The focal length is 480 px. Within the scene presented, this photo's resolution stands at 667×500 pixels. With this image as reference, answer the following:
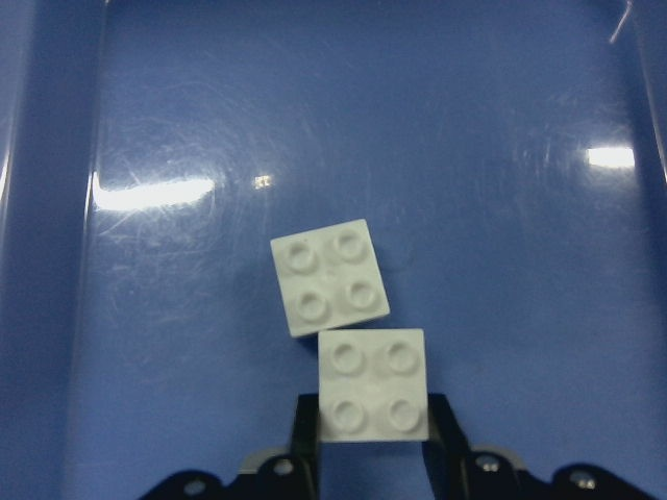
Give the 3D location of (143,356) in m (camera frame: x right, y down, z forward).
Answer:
(-0.066, 0.037, 0.162)

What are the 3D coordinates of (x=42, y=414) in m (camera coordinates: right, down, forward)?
(-0.093, 0.052, 0.150)

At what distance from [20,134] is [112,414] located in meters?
0.094

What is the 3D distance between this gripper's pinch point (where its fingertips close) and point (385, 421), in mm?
23

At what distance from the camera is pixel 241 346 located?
0.164 m

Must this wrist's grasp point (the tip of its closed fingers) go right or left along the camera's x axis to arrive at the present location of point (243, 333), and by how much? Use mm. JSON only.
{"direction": "left", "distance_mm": 44}

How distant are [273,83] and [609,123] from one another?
13.2 centimetres

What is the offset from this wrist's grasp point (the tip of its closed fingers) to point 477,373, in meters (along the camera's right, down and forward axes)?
(0.036, -0.017, 0.005)

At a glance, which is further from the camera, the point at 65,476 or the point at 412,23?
the point at 412,23

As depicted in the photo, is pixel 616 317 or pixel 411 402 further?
pixel 616 317

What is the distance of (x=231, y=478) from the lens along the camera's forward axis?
155 millimetres

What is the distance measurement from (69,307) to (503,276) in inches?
5.95

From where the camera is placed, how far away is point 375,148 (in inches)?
7.19

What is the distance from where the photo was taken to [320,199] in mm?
177

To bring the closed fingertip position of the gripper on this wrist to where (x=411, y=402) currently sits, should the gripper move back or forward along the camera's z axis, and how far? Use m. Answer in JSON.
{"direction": "back", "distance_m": 0.021}

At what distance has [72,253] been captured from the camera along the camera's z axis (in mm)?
166

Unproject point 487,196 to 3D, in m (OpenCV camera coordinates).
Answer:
(0.055, -0.019, 0.180)

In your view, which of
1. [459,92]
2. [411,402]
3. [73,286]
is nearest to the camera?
[411,402]

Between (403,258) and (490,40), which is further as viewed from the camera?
(490,40)

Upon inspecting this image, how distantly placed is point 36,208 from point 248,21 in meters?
0.106

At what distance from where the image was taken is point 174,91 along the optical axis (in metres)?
0.185

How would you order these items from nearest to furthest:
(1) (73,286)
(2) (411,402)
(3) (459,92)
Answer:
(2) (411,402), (1) (73,286), (3) (459,92)

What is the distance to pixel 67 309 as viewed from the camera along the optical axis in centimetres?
16.2

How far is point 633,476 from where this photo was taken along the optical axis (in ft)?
0.523

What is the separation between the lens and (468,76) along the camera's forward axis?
19.1cm

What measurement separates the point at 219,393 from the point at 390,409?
0.193 feet

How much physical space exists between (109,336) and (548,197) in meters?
0.165
